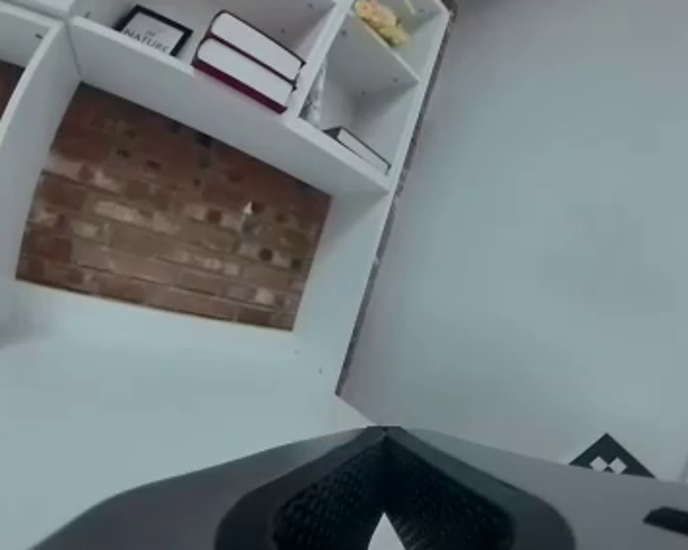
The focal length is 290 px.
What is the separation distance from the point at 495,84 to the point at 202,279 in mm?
1182

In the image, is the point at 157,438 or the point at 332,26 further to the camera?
the point at 332,26

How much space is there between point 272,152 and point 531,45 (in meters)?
1.037

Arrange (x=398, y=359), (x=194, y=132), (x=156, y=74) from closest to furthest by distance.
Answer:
(x=156, y=74) → (x=194, y=132) → (x=398, y=359)

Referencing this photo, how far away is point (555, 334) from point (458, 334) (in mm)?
275

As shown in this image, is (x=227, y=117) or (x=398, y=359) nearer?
(x=227, y=117)

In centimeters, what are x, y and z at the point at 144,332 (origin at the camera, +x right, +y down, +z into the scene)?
(-45.9, 12.7, 61.1)

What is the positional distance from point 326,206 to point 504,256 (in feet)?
1.869

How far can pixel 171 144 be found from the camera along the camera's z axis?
2.122 feet

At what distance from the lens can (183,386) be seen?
0.504 metres

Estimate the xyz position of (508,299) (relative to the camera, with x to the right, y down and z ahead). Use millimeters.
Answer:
(444, 65, 714)

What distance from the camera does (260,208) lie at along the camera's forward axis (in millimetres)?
816

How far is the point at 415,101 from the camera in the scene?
69.1 cm

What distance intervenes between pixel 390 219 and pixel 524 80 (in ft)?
2.347

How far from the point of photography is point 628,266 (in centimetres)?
49.6

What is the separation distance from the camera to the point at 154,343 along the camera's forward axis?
623mm

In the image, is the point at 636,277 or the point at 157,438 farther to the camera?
the point at 636,277

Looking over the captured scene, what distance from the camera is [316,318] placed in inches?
30.99

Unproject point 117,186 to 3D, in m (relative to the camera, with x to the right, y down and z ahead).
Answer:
(-0.531, -0.204, 0.594)

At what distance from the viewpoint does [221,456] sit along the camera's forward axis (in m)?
0.355

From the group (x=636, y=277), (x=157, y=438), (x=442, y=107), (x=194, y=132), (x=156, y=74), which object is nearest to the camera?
(x=157, y=438)

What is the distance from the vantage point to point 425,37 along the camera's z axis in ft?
2.358

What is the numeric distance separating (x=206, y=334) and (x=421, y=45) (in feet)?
3.268
